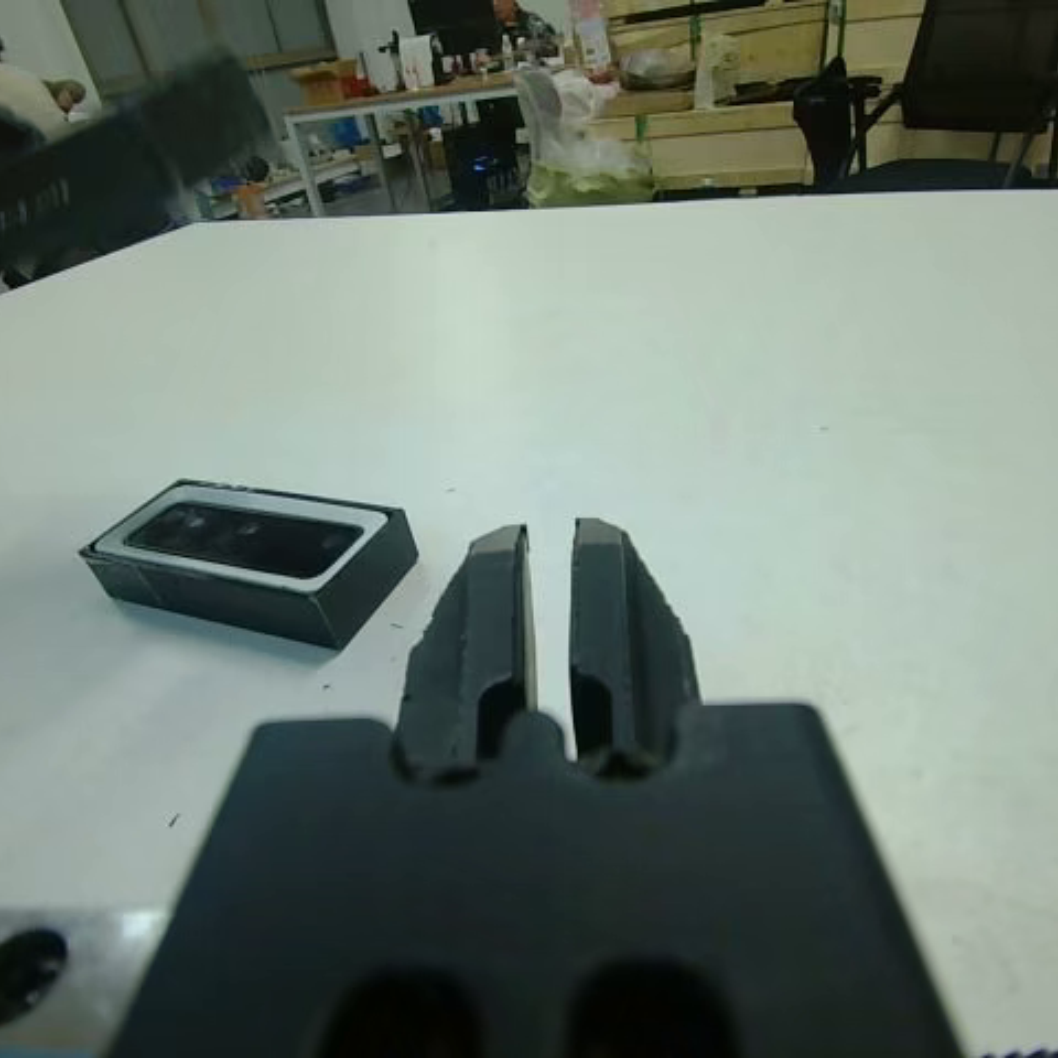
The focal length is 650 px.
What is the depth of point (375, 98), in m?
3.212
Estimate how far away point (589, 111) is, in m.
2.272
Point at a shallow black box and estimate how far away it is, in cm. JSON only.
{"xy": [320, 611], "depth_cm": 19.6}
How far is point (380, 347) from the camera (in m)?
0.413
